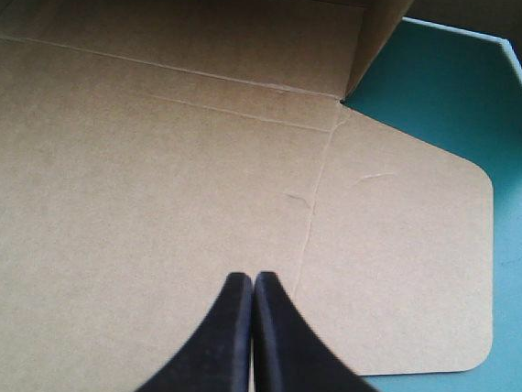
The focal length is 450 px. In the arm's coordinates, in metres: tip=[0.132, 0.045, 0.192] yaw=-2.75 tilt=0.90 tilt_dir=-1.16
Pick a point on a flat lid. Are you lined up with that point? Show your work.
Flat lid: at (119, 198)
Going straight down, the gripper lands at: (248, 373)
Offset right in the picture ≈ -0.078 m
Offset up in the picture ≈ 0.096 m
Picture right, in the arm's axes = (cos(yaw), sin(yaw)) = (cos(-2.75), sin(-2.75)) = (-0.924, -0.382)
Picture up, in the arm's axes = (-sin(yaw), cos(yaw)) = (0.382, -0.924)
Move = offset right * picture right + offset up * picture up = -0.078 * (-0.924, -0.382) + 0.096 * (0.382, -0.924) = (0.109, -0.059) m
New position = tip + move = (0.132, 0.045) + (0.109, -0.059) = (0.241, -0.014) m
Length of the move = sqrt(0.109^2 + (-0.059)^2) = 0.124 m
Lined up (within 0.02 m)? 0.124 >= 0.02, so no
